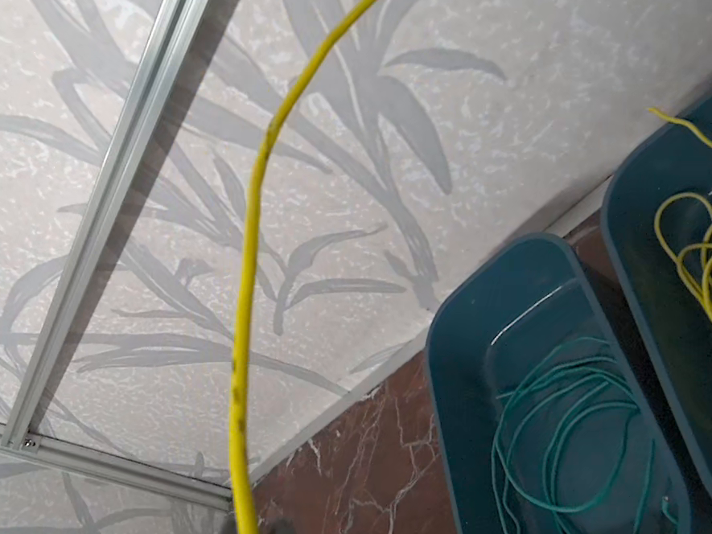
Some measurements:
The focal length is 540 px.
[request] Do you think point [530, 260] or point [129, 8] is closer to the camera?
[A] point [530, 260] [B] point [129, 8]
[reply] [B] point [129, 8]
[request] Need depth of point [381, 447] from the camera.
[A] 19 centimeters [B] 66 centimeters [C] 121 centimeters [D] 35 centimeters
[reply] [B] 66 centimeters
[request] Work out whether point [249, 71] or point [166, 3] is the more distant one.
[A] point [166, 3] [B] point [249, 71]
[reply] [B] point [249, 71]
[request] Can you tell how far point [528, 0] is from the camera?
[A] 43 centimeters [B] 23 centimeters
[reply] [A] 43 centimeters
